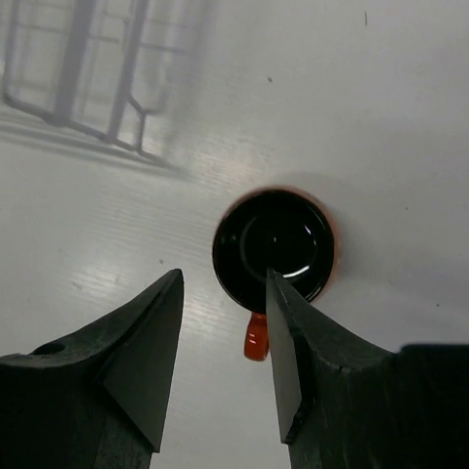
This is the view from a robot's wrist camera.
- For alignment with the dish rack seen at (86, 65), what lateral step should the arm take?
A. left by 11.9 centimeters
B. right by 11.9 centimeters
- A
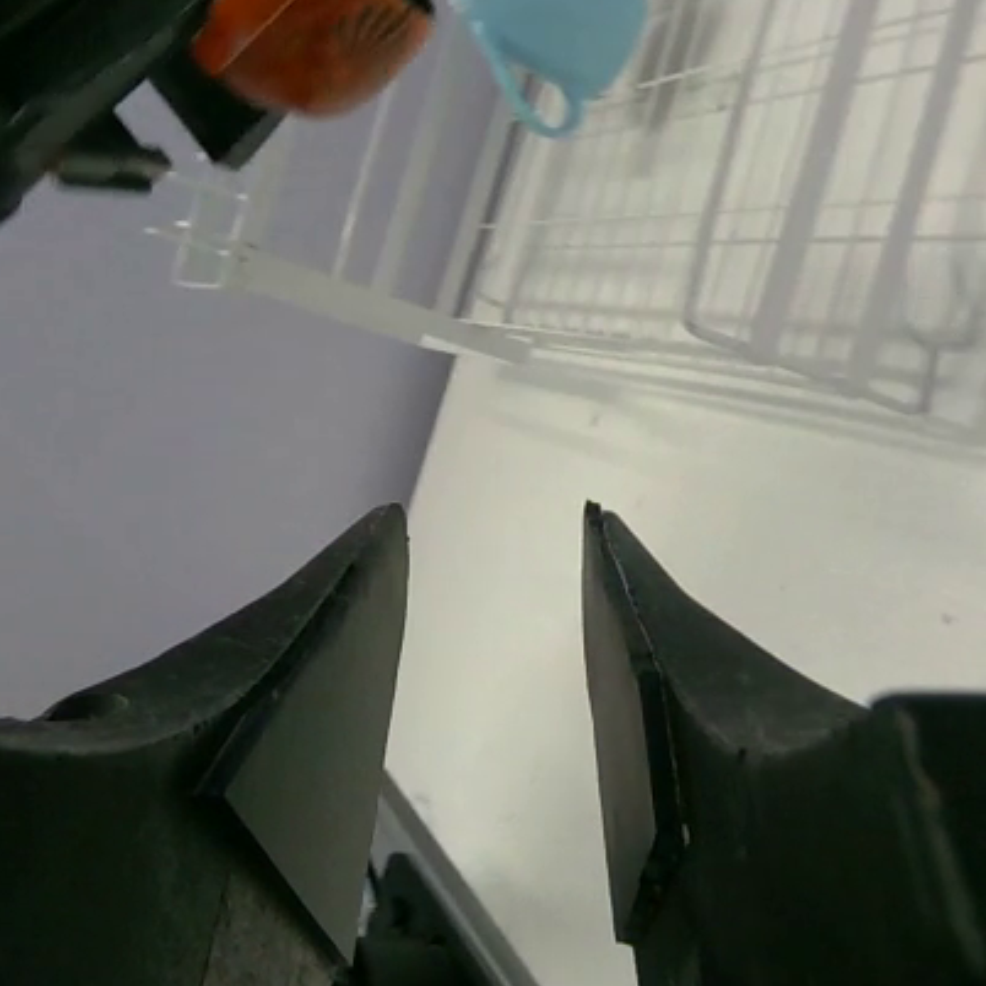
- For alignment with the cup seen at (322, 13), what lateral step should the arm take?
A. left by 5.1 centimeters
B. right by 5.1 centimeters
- A
